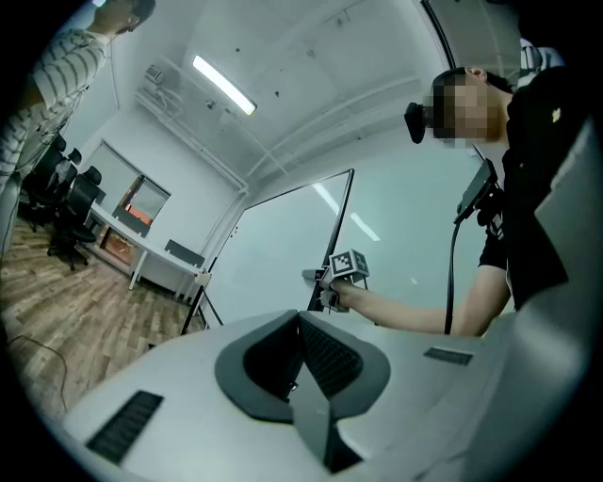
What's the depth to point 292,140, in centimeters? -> About 224.8 cm
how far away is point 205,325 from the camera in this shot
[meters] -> About 1.729 m
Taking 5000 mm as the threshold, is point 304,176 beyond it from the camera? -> No
